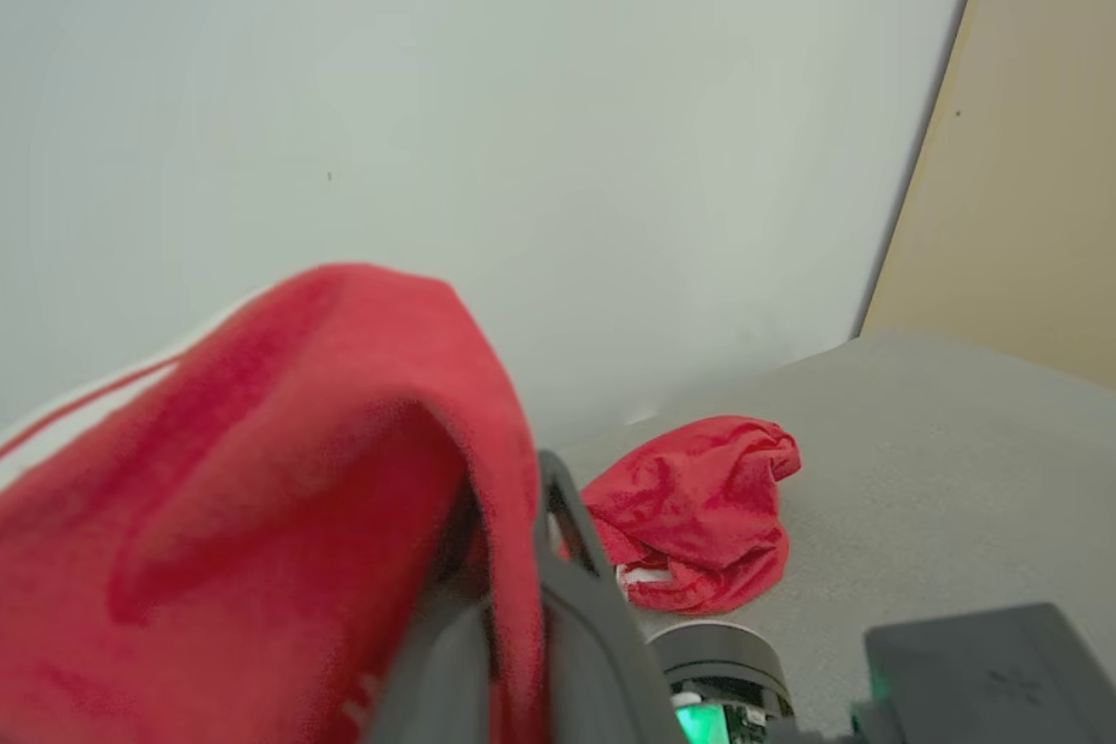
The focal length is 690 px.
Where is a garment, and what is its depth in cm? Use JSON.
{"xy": [684, 504], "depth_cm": 55.5}
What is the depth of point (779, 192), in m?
1.24
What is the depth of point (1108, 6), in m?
1.16
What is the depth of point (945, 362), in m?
0.99
